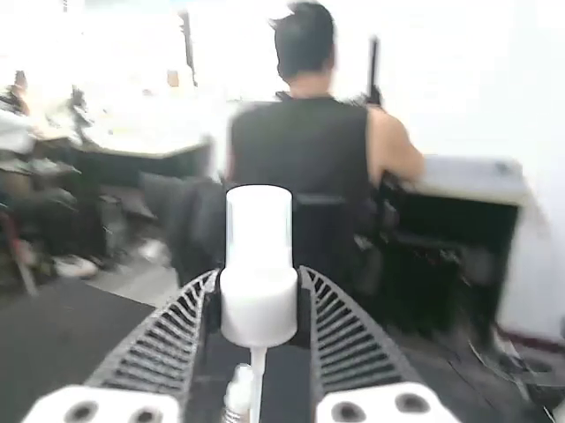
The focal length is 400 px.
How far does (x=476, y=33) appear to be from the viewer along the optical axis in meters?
1.36

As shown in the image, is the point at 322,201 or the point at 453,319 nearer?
the point at 322,201

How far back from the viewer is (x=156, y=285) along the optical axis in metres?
2.05

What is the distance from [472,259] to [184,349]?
5.072 ft

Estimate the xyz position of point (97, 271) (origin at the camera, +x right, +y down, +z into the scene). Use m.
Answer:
(-0.980, 0.359, 2.196)

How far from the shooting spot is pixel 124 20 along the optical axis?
2633 millimetres

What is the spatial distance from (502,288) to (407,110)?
2.438 feet

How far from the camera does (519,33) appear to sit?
1.29m

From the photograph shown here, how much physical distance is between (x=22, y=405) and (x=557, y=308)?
168.8cm

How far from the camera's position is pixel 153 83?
2.70m

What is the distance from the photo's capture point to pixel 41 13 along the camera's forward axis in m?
2.63

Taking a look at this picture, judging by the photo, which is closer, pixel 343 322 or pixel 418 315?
pixel 343 322

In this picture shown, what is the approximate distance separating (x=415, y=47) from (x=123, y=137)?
74.87 inches

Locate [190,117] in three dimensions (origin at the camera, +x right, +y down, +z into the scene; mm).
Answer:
(-569, -580, 2624)

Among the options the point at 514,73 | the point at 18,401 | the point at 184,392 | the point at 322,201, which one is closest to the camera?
the point at 184,392

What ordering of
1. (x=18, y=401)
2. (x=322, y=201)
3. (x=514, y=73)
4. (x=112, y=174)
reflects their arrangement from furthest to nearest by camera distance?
(x=112, y=174) → (x=514, y=73) → (x=322, y=201) → (x=18, y=401)

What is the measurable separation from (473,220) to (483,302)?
0.33 m

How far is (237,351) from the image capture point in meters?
0.58

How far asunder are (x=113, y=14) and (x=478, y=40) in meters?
2.29

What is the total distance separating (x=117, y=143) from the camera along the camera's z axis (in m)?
2.46

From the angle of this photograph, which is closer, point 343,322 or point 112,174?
point 343,322

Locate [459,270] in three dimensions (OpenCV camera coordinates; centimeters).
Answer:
(67.6, 24.1, 149.3)

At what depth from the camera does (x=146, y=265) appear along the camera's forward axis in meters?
2.24
